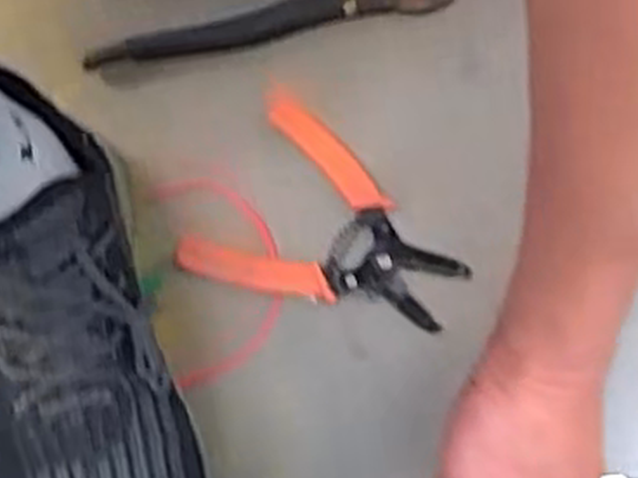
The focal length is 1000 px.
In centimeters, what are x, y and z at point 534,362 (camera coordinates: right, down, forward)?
(7.8, 4.5, 35.4)

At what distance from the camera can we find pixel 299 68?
0.590 metres

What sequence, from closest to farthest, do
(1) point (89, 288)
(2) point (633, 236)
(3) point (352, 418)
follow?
(2) point (633, 236) → (1) point (89, 288) → (3) point (352, 418)

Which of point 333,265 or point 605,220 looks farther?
point 333,265

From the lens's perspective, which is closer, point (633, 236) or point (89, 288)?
point (633, 236)

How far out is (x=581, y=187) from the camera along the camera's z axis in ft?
1.049

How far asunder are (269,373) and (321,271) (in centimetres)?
6.2

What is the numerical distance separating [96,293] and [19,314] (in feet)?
0.112

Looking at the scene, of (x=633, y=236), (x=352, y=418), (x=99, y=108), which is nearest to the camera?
(x=633, y=236)

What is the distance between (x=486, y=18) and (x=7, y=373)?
13.18 inches

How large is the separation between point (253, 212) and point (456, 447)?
9.26 inches

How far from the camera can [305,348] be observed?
551mm

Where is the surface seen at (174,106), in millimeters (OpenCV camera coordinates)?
(-82, -76, 588)

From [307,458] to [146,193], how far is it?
17.4cm

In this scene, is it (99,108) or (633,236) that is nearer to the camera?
(633,236)

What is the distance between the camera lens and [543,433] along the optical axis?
0.359m

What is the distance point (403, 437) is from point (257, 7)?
0.867 ft

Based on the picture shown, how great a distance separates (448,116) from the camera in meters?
0.575

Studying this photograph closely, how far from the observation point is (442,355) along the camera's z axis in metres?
0.536

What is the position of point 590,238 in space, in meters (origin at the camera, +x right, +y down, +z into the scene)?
(0.089, 0.000, 0.322)

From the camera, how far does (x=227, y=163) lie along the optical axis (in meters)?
0.578

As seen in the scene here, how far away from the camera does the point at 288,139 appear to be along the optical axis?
1.901 feet

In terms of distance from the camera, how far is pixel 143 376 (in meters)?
0.468
